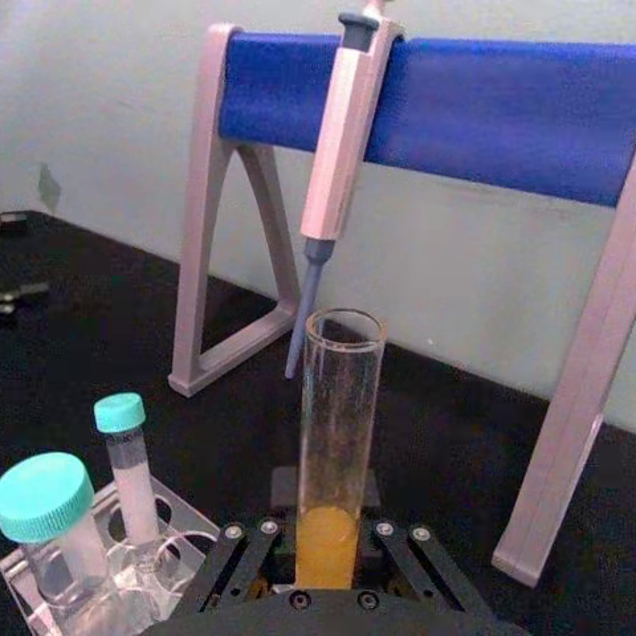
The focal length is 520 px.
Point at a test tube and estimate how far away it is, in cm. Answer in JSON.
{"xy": [341, 424], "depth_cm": 11.5}
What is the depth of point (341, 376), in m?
0.109
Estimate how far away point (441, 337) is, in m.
0.477
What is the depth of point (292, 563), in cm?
13.2
